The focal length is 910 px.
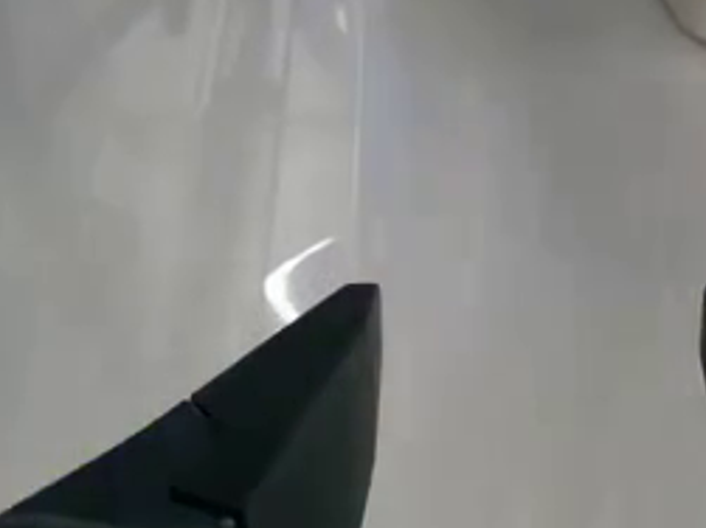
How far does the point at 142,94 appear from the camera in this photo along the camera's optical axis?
477mm

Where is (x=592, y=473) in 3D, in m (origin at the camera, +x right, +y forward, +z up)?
(0.089, 0.338, -0.077)

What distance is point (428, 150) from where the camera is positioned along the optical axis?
1.460ft

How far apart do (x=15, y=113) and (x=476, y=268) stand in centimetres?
24.2

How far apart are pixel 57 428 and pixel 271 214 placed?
0.12 metres

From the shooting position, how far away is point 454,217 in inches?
16.40

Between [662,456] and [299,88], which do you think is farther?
[299,88]

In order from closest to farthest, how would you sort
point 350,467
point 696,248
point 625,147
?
point 350,467 → point 696,248 → point 625,147

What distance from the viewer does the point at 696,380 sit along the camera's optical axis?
359mm

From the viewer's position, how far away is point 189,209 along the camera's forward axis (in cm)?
42.7

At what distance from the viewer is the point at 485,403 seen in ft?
1.17

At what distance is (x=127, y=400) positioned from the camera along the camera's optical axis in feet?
1.20

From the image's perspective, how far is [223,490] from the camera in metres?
0.06

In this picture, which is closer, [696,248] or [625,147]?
[696,248]

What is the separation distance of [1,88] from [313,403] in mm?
453

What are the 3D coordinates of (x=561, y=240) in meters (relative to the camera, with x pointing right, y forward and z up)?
(0.094, 0.406, 0.011)

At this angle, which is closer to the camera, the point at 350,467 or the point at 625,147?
the point at 350,467

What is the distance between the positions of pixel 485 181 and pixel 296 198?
8.8cm

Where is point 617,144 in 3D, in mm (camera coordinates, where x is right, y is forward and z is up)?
(132, 442, 59)

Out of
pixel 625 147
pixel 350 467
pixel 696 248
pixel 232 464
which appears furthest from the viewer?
pixel 625 147

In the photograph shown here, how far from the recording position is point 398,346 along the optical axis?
0.38 meters

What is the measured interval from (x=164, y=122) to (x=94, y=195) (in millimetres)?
54

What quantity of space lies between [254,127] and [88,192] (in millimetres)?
82
